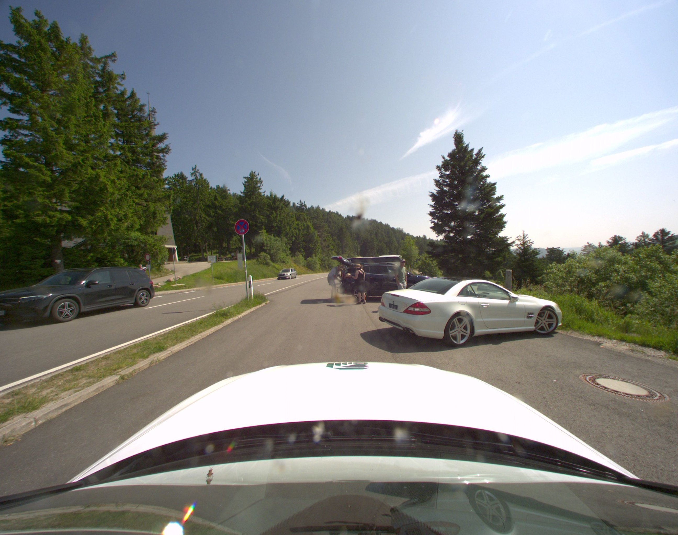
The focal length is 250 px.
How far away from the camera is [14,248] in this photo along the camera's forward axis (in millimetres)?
18784

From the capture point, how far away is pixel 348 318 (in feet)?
24.3

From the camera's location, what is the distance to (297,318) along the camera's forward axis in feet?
24.6

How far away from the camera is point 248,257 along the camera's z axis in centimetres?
5812

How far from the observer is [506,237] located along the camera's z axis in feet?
56.5

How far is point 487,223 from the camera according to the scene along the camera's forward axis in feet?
55.2

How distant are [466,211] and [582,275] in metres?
9.03

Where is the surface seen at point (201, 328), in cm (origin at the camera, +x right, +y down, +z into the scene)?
(-341, 148, 608)

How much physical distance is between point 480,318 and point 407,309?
153 cm

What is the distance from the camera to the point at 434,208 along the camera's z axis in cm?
2031

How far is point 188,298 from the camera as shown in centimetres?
1318

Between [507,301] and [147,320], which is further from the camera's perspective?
[147,320]

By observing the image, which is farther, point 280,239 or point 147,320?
point 280,239

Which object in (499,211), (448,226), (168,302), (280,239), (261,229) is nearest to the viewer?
(168,302)

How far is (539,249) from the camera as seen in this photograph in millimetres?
25978

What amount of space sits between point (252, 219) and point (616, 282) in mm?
64073

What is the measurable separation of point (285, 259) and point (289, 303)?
47759 mm

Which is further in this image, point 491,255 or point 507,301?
point 491,255

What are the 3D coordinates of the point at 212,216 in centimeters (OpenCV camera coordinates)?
(-3318, -1225, 6417)

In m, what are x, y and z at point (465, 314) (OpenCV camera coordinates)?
(2.45, 0.97, 5.12)

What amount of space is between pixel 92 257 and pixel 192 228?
45.1 m

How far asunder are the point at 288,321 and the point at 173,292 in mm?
15268

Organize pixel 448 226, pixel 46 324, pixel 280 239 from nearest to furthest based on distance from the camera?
pixel 46 324, pixel 448 226, pixel 280 239
